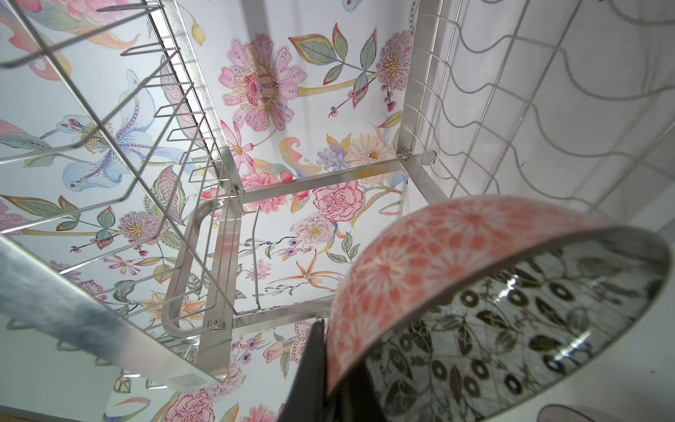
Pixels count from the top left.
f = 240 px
Which is nearer to the camera, would you say: point (306, 359) or point (109, 246)?
=> Point (306, 359)
Estimate depth: point (326, 222).
=> About 65.5 centimetres
What depth does the camera see point (496, 404) at?
=> About 11.2 centimetres
Estimate how far from the lens point (352, 82) is.
=> About 44.3 centimetres
Which is the far one, point (257, 26) or point (299, 122)?
=> Point (299, 122)
How far apart are point (299, 122) and point (352, 82) in real space, point to point?
=> About 12.4 centimetres
